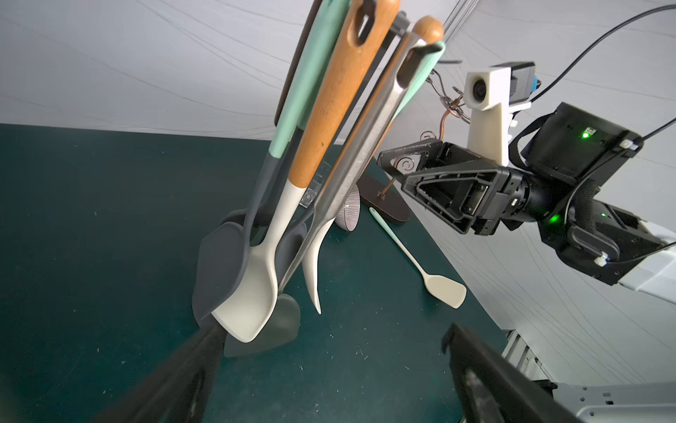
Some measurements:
**How far should the fingers shift up or down, in the wrist frame, to be in line with the wooden handle near (353, 56) (mm)?**
Move 96 millimetres up.

**Find the distance between the wooden handle near (353, 56) and the camera. (in mm)**
Close to 121 millimetres.

**How big is the sideways gap from the hand to the wooden handle near (353, 56), and which way (mm)?**
My estimate is 10 millimetres to the right.

